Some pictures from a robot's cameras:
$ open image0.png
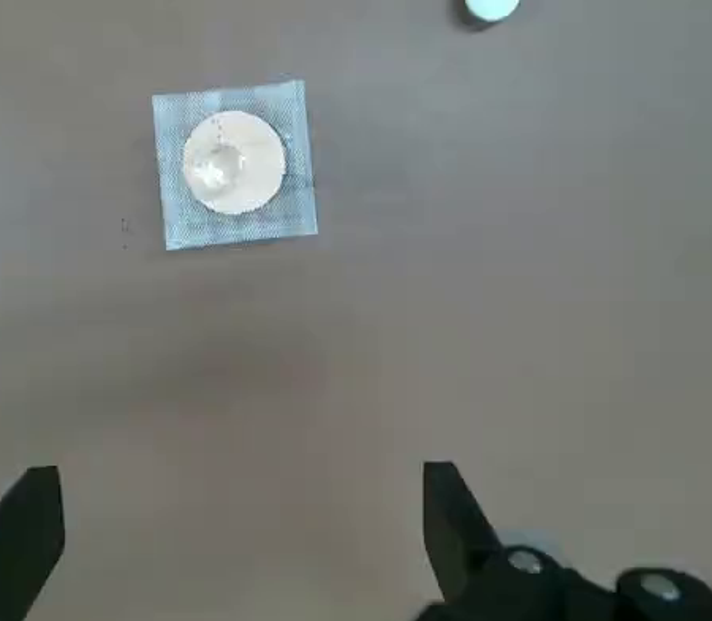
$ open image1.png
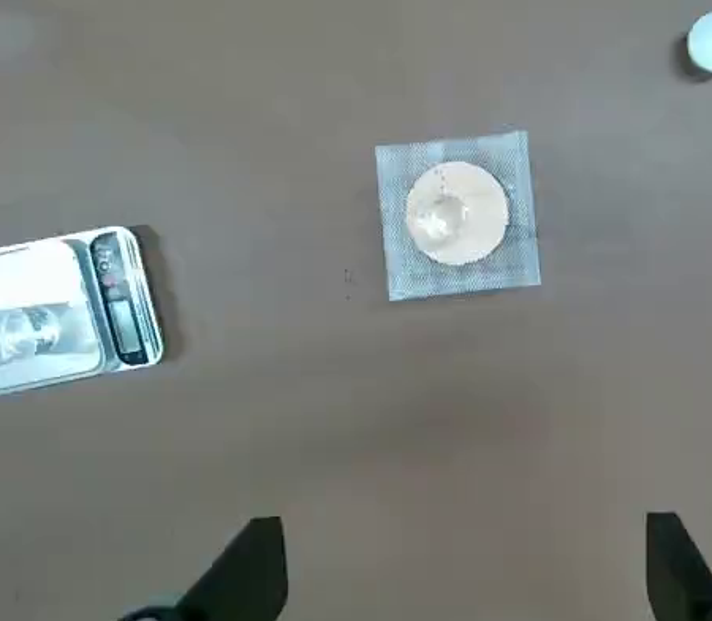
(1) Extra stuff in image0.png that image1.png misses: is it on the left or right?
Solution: right
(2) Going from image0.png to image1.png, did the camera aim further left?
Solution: yes
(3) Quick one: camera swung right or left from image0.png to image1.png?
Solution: left
